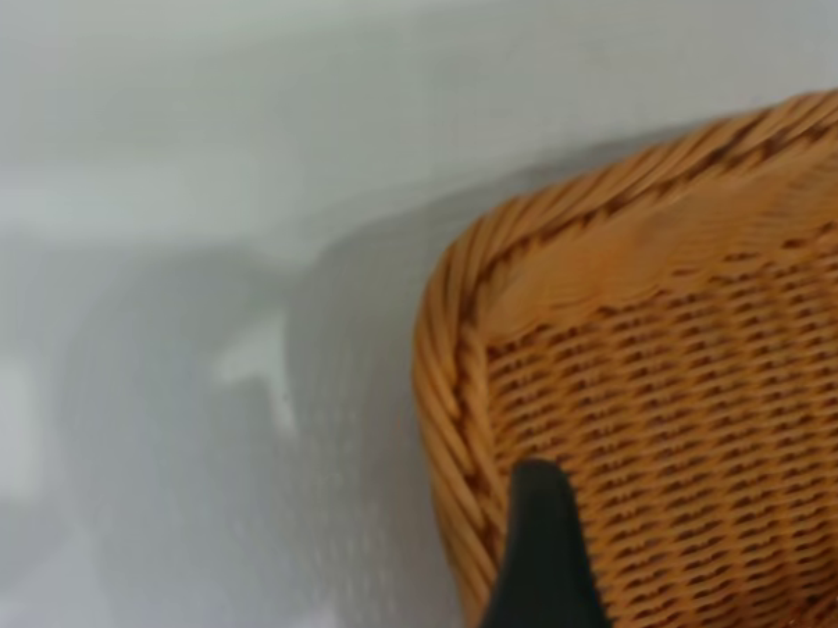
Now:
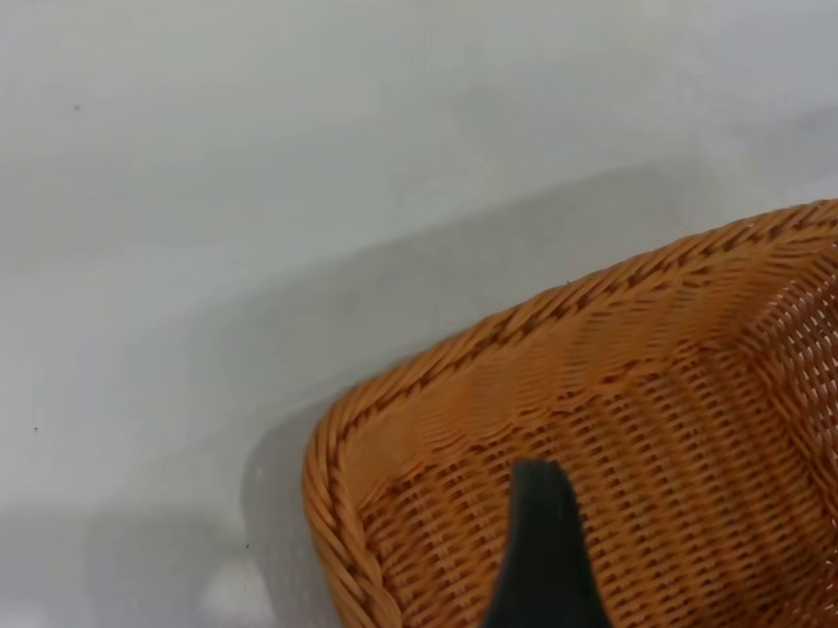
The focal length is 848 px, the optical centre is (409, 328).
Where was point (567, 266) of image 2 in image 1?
[751, 79]
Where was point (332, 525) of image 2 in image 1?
[457, 411]
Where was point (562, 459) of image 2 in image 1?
[711, 341]
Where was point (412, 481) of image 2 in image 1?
[518, 343]
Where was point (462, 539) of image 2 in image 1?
[570, 428]
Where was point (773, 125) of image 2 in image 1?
out of view
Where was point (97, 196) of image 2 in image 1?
out of view
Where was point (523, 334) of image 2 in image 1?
[762, 156]
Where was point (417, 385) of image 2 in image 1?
[602, 212]
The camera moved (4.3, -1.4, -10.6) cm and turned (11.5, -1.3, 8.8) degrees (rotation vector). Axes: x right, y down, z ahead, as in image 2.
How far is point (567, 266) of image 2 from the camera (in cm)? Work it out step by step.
In image 1: (751, 79)
Lens distortion: small
Without the rotation = (751, 79) rotated by (-11.5, 1.3, -8.8) degrees = (730, 205)
Parallax in x = 730 − 567 = 163 px
Pixels from centre = 730 − 409 = 321 px
Depth = (focal length × move right − pixels from centre × move ahead) / parallax = (848 × 4.3 − 321 × (-10.6)) / 163 = (3646.4 − (-3402.6)) / 163 = 7049 / 163 = 43.2 cm
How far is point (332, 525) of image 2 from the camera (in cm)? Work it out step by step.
In image 1: (457, 411)
Lens distortion: small
Without the rotation = (457, 411) rotated by (-11.5, 1.3, -8.8) degrees = (505, 578)
Parallax in x = 505 − 332 = 173 px
Pixels from centre = 505 − 409 = 96 px
Depth = (focal length × move right − pixels from centre × move ahead) / parallax = (848 × 4.3 − 96 × (-10.6)) / 173 = (3646.4 − (-1017.6)) / 173 = 4664 / 173 = 27.0 cm
